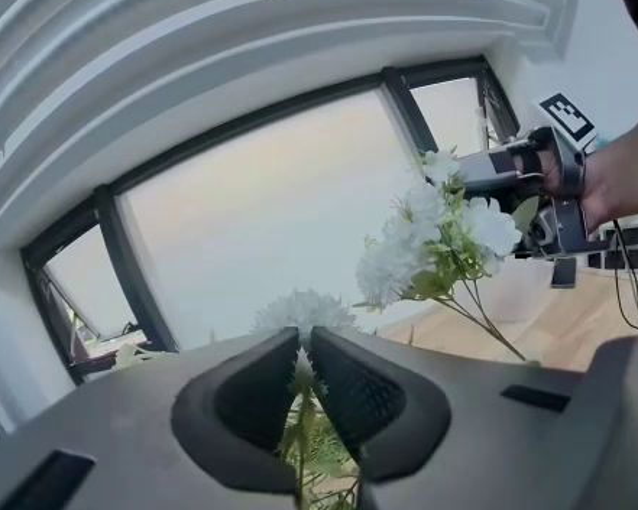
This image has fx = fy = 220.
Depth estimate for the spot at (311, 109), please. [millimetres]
943 mm
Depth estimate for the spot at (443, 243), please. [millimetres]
161 mm
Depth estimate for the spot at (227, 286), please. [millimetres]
1012 mm
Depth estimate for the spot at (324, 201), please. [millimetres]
1030 mm
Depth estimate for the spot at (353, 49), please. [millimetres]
653 mm
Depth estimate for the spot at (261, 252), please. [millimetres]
1014 mm
